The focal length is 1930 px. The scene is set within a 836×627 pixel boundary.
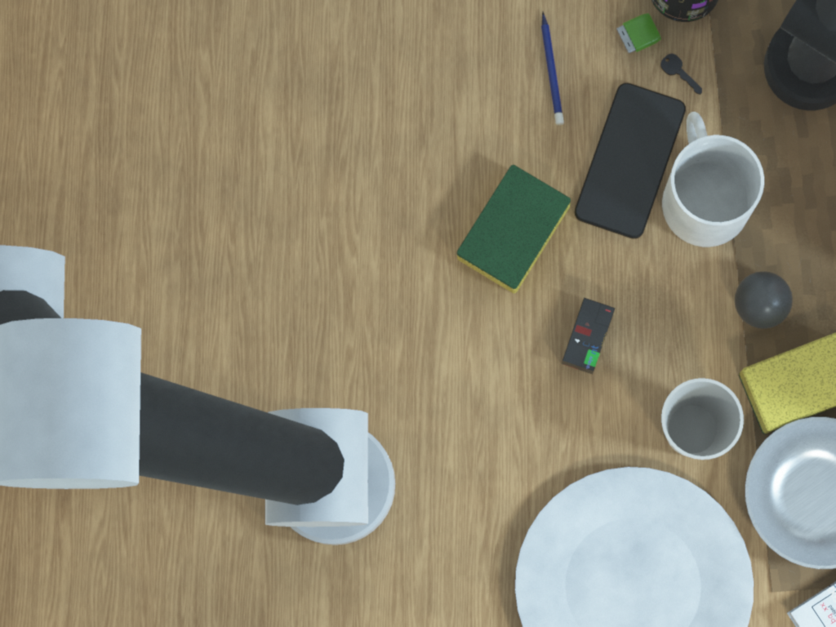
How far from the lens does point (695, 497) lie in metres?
1.889

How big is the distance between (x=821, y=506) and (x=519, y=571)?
30.4 cm

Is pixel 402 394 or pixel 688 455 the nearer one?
pixel 688 455

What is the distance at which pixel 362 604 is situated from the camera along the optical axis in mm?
1904

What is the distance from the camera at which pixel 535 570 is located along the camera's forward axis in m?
1.887

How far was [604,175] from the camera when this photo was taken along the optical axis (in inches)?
76.95

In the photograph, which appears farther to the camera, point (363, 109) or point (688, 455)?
point (363, 109)

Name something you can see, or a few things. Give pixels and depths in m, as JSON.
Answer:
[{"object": "phone", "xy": [629, 161], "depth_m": 1.956}, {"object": "cup", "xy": [702, 419], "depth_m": 1.915}]

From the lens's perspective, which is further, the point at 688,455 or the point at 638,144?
the point at 638,144

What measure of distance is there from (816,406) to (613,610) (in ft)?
0.922

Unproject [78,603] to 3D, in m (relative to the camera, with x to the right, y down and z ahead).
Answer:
(-0.338, 0.289, 1.917)

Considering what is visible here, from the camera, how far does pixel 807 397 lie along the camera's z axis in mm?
1880

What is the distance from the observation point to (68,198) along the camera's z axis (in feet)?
6.508

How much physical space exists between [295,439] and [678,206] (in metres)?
0.495

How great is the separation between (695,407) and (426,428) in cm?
26.8

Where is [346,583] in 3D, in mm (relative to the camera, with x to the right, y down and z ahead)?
(-71, 267, 1908)

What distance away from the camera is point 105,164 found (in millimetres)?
1988

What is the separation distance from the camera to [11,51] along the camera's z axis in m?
2.012
